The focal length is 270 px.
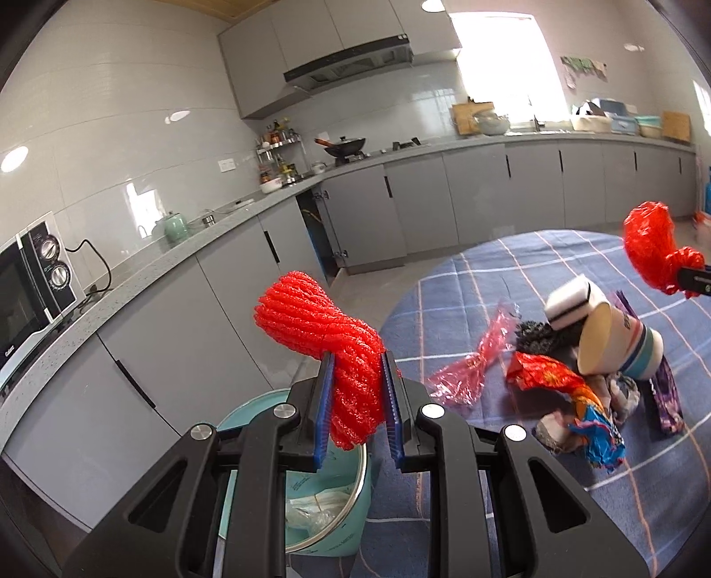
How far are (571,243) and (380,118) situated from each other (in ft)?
6.650

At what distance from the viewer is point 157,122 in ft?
3.376

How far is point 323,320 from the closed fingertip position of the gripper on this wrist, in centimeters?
2.6

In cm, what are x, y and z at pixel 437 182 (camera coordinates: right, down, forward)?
(52.8, -70.9, 161.8)

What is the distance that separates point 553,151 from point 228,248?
198.1cm

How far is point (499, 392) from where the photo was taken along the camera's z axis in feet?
0.751

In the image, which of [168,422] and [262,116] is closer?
[168,422]

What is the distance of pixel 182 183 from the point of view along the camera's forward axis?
126.9 centimetres

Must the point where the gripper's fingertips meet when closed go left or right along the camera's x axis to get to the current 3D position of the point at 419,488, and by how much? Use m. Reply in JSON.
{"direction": "right", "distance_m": 0.050}

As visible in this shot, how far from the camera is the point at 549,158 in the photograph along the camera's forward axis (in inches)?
52.32

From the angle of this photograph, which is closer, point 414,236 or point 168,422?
point 168,422

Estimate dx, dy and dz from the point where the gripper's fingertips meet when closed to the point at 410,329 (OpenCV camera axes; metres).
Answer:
(0.073, 0.014, 0.226)

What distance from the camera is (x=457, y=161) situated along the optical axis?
1.516 m

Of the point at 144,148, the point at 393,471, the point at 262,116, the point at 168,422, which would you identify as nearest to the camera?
the point at 393,471

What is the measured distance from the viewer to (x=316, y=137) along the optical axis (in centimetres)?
208.6

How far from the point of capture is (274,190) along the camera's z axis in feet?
5.451

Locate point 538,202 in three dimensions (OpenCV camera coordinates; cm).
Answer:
(126.1, -61.9, 150.9)

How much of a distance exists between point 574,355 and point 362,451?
0.249 m

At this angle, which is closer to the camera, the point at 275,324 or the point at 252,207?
the point at 275,324

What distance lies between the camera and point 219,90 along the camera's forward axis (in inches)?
59.34

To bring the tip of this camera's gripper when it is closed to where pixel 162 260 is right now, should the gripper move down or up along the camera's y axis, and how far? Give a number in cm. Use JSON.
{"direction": "up", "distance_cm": 11.6}

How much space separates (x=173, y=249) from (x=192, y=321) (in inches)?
8.28

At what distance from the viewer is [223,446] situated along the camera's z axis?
64mm

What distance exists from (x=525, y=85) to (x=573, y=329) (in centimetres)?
250.5

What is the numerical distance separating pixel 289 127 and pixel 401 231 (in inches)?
54.98

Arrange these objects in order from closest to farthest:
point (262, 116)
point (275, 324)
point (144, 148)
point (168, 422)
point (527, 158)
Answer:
point (275, 324), point (168, 422), point (144, 148), point (527, 158), point (262, 116)

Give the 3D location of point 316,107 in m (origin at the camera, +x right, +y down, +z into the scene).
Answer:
(-0.334, -1.587, 1.953)
